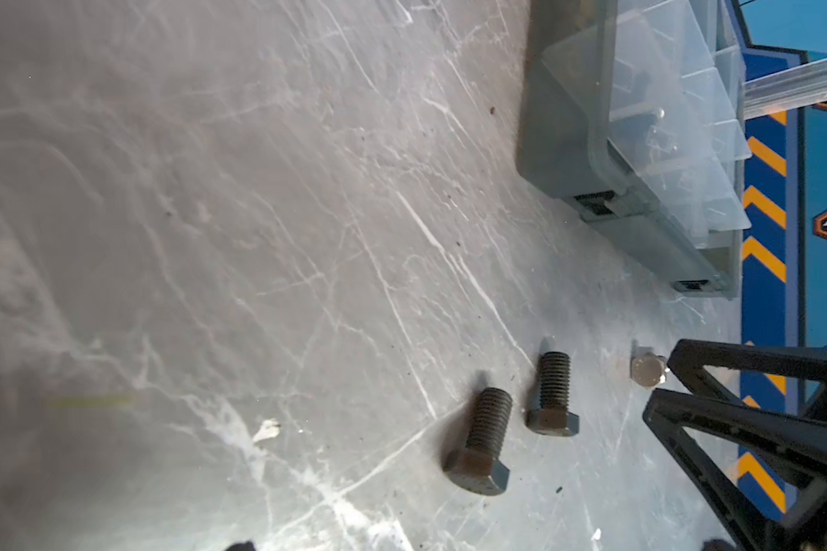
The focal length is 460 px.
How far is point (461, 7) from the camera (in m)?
0.205
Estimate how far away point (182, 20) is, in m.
0.121
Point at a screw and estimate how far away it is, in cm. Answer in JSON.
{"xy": [553, 419], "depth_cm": 23.2}
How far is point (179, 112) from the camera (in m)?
0.120
